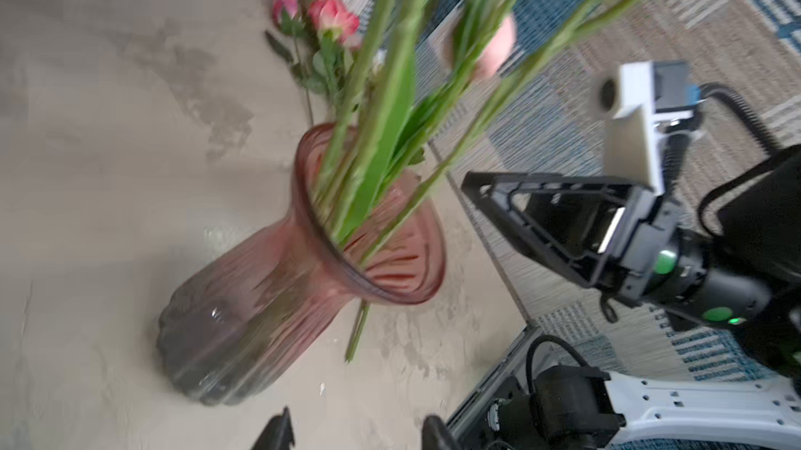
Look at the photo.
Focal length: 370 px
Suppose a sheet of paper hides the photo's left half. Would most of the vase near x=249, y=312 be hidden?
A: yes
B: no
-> A
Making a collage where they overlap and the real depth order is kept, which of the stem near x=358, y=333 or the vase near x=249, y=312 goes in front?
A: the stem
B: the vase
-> B
